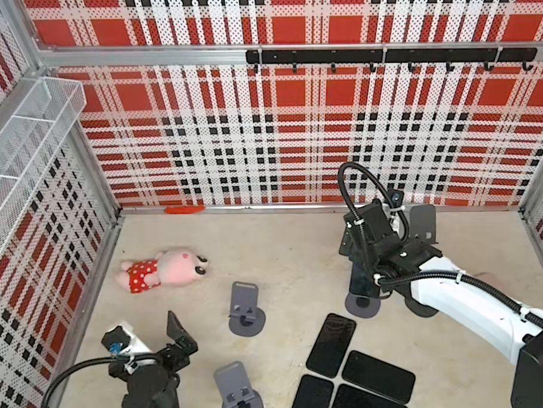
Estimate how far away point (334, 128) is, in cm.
109.6
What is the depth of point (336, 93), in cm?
100.3
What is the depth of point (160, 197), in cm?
126.3
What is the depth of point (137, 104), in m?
1.022
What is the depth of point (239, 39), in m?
0.907
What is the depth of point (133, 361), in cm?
67.3
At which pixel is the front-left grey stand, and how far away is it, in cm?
(242, 405), 82.3 cm
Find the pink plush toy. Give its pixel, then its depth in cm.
(174, 267), 101.6 cm
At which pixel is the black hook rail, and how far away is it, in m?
(410, 56), 0.900 m
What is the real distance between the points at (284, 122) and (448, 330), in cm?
63.2
